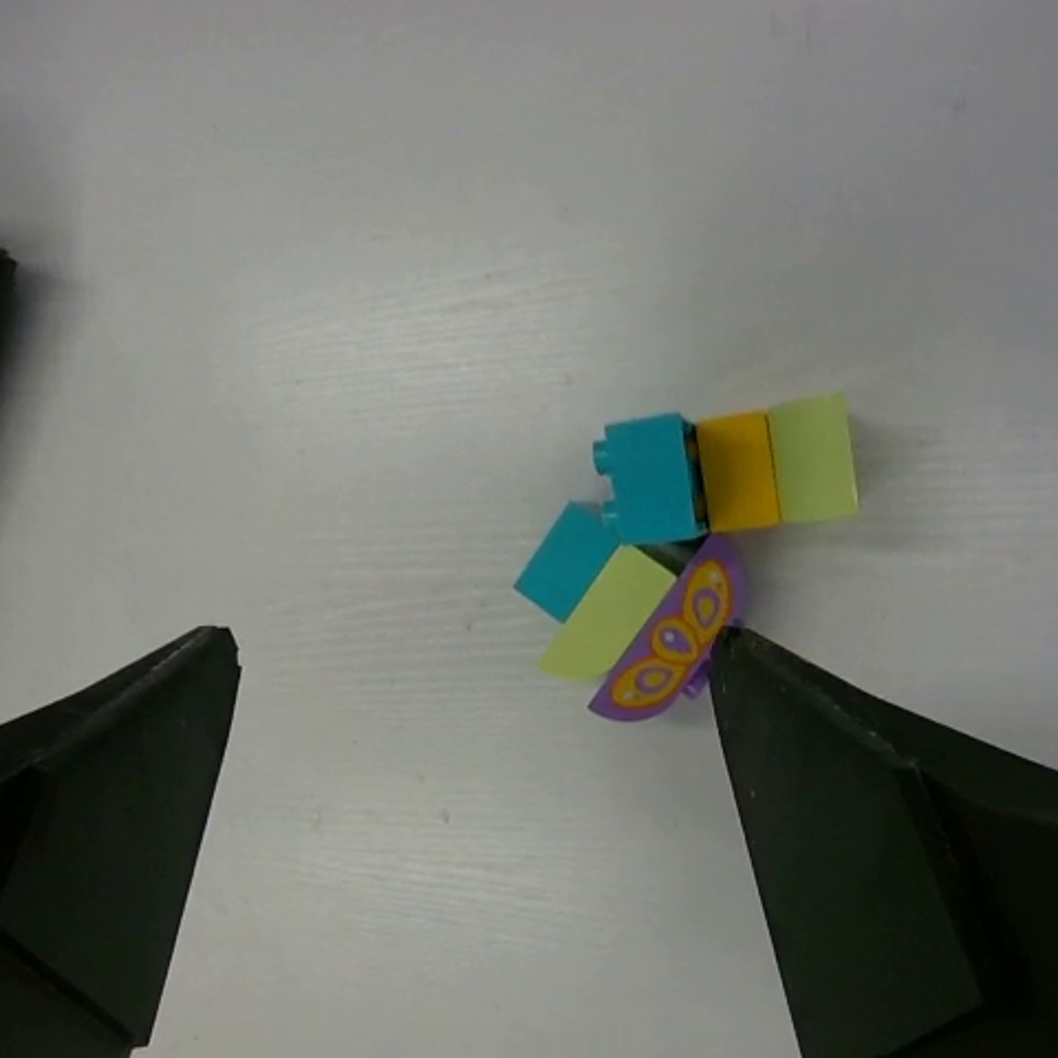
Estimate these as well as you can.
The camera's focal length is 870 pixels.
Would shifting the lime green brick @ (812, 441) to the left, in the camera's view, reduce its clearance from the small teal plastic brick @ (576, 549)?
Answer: Yes.
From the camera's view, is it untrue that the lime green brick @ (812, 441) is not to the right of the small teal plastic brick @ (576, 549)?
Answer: Yes.
